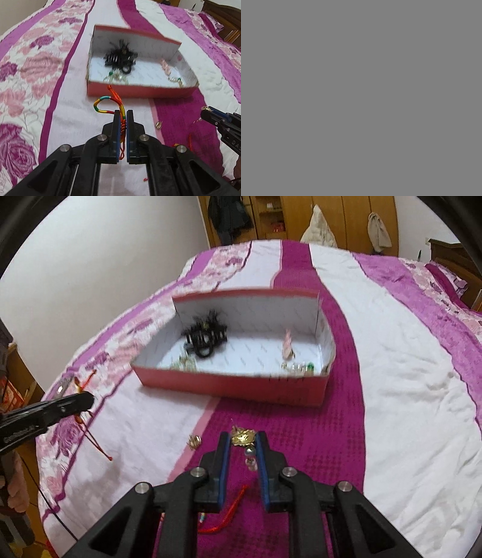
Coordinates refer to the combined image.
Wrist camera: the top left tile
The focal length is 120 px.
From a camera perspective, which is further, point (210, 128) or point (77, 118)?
point (210, 128)

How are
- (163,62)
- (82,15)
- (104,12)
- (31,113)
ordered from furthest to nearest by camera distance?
(104,12) > (82,15) > (163,62) > (31,113)

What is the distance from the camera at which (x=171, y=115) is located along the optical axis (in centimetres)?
24.8

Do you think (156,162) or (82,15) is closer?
(156,162)

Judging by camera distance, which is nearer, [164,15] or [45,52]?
[45,52]

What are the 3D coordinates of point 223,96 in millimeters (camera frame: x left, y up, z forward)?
(-390, -9, 328)

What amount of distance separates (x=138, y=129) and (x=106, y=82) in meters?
0.136

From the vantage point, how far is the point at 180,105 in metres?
0.270

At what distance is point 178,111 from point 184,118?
22 mm

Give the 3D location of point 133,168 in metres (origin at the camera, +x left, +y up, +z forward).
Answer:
(-0.021, -0.118, 0.173)

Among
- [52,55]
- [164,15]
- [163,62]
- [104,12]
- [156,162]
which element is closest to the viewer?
[156,162]

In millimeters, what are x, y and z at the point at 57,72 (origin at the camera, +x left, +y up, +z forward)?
(153, 59, 259)

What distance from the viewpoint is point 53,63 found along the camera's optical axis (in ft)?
0.880

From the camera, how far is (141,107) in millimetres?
247

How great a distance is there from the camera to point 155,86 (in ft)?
0.742

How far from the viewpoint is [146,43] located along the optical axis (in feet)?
1.050

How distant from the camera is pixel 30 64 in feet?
0.823

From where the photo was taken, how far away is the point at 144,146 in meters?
0.070

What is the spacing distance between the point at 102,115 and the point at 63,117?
7.4cm

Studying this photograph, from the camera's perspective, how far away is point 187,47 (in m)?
0.500

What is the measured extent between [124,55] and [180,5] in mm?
2822

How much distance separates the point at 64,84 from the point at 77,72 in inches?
1.72

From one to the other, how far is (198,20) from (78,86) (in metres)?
1.583
